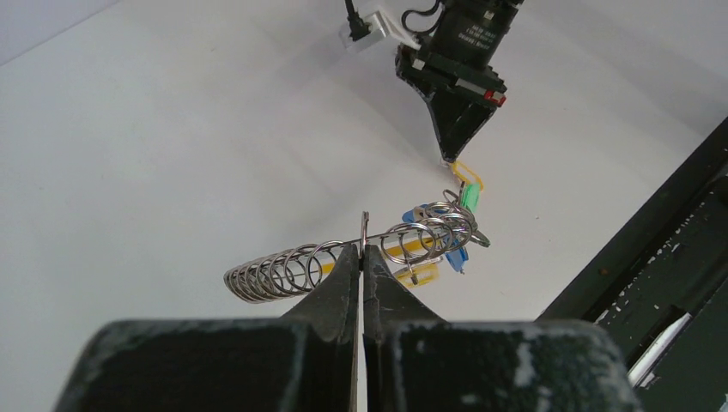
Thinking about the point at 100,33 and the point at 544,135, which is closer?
the point at 544,135

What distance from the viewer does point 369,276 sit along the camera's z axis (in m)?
0.107

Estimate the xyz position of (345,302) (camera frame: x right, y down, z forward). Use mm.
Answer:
(-5, 22, 88)

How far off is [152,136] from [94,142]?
0.238 ft

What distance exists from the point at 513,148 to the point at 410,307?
1.319 feet

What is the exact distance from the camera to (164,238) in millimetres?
410

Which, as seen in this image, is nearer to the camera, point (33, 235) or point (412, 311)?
point (412, 311)

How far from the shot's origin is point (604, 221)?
40.5cm

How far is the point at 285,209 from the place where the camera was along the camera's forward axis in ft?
1.374

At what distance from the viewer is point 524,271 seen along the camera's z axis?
0.387 m

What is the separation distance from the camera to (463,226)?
153 mm

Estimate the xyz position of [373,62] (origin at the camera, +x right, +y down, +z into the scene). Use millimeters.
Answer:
(8, -194, 490)

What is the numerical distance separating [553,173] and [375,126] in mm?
215

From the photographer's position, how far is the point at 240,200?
1.392 ft

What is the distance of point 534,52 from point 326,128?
11.63 inches

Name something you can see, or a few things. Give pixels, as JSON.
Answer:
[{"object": "blue key", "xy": [455, 260]}, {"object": "green key", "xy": [468, 197]}, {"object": "yellow-headed key", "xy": [421, 275]}, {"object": "keyring", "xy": [278, 270]}]

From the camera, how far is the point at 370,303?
8.8 cm

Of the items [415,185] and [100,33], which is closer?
[415,185]
